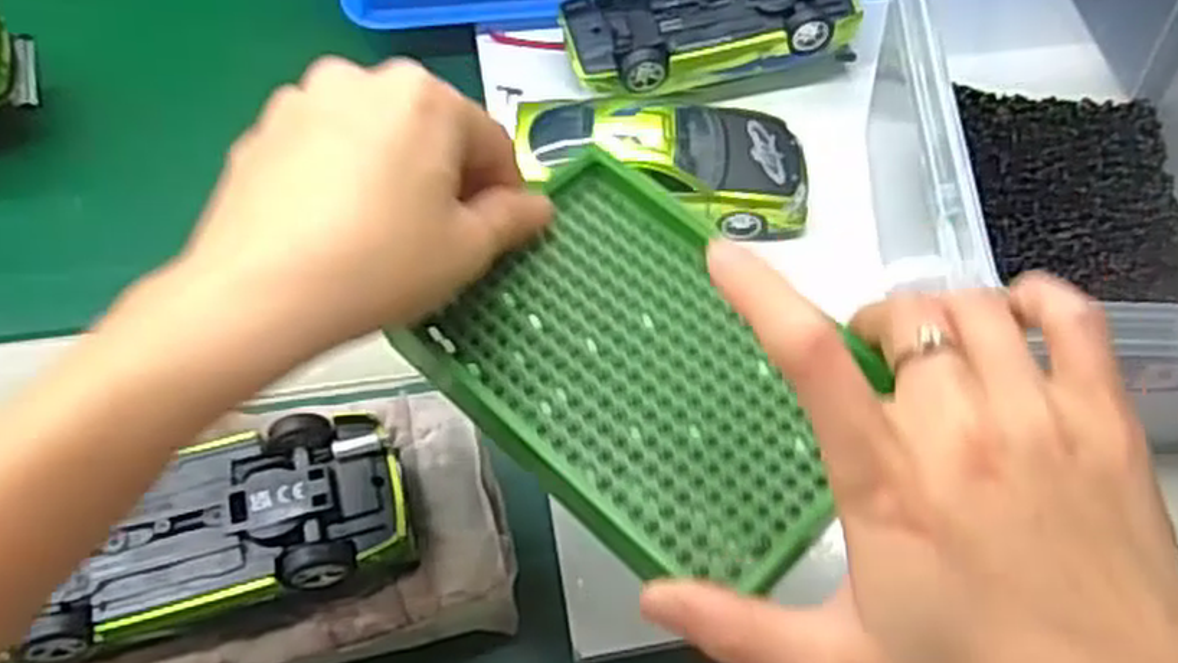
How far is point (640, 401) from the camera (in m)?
0.302
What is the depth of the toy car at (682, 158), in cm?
43.5
